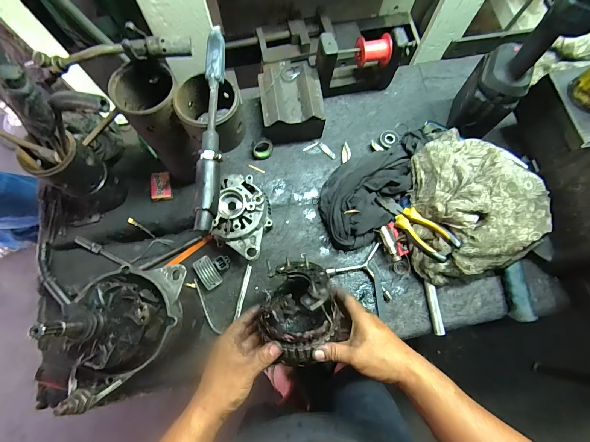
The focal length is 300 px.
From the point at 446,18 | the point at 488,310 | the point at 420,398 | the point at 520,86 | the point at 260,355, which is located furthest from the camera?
the point at 446,18

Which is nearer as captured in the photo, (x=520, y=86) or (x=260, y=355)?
(x=260, y=355)

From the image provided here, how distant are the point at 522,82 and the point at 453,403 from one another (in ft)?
1.67

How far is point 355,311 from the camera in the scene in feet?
1.46

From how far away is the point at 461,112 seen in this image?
589 millimetres

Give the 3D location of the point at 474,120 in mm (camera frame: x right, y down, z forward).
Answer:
(348, -196, 584)

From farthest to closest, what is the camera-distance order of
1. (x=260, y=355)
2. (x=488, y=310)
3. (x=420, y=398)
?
(x=488, y=310) > (x=260, y=355) > (x=420, y=398)

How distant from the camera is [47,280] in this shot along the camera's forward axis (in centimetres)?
51.5

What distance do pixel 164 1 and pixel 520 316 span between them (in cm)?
89.0

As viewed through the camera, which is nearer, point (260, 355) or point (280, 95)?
point (260, 355)

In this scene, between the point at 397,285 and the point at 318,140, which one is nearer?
the point at 397,285

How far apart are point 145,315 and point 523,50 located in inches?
26.22

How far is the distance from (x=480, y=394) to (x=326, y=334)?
1.39 m

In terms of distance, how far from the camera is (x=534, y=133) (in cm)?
57.9

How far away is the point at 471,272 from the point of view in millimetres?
535

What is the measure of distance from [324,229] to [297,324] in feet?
0.62

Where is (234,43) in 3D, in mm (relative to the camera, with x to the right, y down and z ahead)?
(-170, -499, 847)

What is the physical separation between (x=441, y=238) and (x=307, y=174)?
0.929ft

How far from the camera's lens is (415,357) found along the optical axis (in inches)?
15.18

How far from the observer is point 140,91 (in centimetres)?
46.3

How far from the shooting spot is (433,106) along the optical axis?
68.8cm

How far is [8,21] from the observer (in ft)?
1.27

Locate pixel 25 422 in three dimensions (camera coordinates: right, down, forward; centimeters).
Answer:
(-115.6, 86.4, 129.1)
